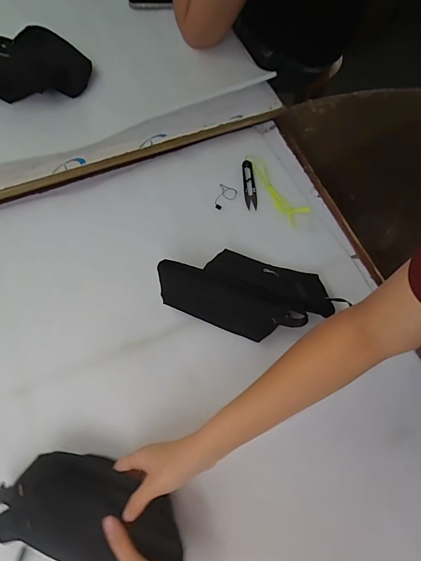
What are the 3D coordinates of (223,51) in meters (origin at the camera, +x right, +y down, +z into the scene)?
(0.025, -0.455, 0.731)

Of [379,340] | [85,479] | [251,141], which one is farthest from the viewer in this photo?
[251,141]

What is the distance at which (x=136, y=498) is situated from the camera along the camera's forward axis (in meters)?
0.40

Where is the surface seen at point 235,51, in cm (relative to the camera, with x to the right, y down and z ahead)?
(4.9, -45.3, 72.8)

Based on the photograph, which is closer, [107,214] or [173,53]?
[107,214]

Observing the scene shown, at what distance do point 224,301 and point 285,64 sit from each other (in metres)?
0.68

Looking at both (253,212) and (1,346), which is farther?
(253,212)

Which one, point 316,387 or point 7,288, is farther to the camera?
point 7,288

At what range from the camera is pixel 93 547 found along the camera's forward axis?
0.39 metres

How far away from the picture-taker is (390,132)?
118.4 centimetres

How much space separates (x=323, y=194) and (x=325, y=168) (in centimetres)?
74.5

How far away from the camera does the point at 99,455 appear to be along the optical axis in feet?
1.61

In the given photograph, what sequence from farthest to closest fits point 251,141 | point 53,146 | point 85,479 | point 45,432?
point 251,141
point 53,146
point 45,432
point 85,479

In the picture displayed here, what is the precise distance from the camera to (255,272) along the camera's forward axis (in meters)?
0.55

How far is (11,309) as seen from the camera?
1.950 feet

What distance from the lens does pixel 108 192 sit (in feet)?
2.16

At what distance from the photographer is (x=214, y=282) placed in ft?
1.69

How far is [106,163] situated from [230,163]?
227 millimetres

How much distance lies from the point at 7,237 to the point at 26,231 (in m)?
0.03

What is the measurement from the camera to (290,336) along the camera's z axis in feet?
1.77

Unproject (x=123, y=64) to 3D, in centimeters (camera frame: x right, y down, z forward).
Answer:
(-21.0, -52.2, 88.7)

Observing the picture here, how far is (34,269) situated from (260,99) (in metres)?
0.53

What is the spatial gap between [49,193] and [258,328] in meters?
0.44
